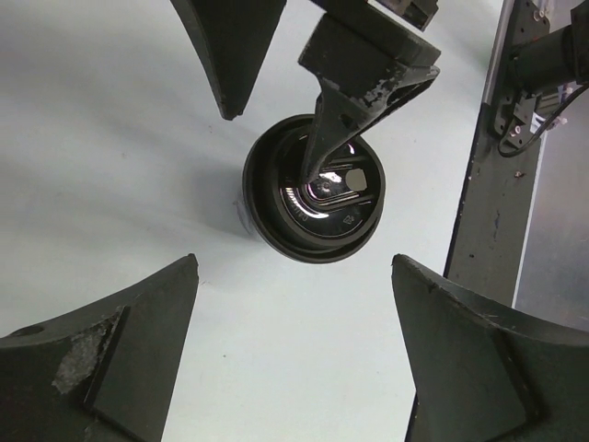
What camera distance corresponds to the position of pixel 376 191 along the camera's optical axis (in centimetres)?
22.2

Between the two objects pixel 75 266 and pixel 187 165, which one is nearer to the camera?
pixel 75 266

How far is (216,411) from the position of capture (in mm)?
276

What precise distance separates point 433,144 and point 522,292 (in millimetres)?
229

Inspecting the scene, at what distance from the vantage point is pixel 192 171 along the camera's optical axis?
0.273 meters

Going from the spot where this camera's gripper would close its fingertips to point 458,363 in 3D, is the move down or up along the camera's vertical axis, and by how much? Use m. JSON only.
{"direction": "down", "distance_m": 0.017}

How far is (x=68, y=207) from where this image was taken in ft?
0.772

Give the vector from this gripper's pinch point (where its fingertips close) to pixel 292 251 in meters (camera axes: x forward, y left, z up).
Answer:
(0.062, 0.001, 0.001)

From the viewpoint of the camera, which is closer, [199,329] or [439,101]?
[199,329]

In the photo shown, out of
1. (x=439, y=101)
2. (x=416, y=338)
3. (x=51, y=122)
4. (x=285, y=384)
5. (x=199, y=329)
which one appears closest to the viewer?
(x=416, y=338)

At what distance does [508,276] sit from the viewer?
1.447ft

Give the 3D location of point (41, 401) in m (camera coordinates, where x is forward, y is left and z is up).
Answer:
(0.061, 0.044, -0.030)

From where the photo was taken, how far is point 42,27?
231mm

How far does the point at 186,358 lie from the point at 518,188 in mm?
434

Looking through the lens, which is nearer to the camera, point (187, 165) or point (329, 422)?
point (187, 165)

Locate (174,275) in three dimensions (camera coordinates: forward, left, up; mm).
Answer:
(122, 42, -18)

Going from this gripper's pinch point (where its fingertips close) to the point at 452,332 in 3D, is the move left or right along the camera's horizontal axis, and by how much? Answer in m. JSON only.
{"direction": "right", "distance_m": 0.042}

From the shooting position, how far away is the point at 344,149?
0.700 feet

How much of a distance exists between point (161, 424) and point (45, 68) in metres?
0.236

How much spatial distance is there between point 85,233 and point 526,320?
251mm

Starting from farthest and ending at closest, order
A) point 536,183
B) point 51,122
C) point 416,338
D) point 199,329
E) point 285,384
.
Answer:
point 536,183 > point 285,384 > point 199,329 > point 51,122 > point 416,338

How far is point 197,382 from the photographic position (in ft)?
0.886

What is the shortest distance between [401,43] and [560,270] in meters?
0.550

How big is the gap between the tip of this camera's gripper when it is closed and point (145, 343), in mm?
66

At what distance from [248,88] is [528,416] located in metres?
0.182

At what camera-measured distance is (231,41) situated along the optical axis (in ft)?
0.518

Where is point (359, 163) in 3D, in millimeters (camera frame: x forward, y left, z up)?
(218, -37, 37)
